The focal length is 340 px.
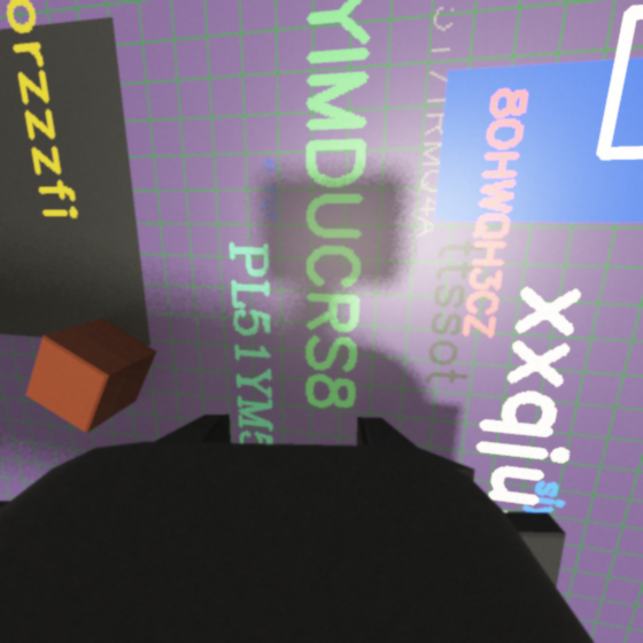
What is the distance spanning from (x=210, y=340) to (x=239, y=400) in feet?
0.081

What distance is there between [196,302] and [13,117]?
87 mm

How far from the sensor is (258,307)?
0.116m

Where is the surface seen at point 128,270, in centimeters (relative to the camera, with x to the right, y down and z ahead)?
(-6.9, -1.8, 12.2)

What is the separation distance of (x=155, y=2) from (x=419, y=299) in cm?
11.7

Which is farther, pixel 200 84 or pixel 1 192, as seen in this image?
pixel 1 192

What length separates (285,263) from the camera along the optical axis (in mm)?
111

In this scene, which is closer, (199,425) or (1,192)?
(199,425)

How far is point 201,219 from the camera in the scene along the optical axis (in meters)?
0.112

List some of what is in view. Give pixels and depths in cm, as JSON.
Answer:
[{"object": "block", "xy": [88, 372], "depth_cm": 10.5}]

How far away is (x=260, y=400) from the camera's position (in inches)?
4.90

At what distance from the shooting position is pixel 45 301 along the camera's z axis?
13.1 cm

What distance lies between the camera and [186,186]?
110mm

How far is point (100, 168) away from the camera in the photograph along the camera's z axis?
114 mm

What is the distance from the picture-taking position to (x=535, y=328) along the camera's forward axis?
0.333 ft

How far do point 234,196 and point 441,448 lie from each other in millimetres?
108

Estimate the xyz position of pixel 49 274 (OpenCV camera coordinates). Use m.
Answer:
(-0.102, -0.018, 0.128)
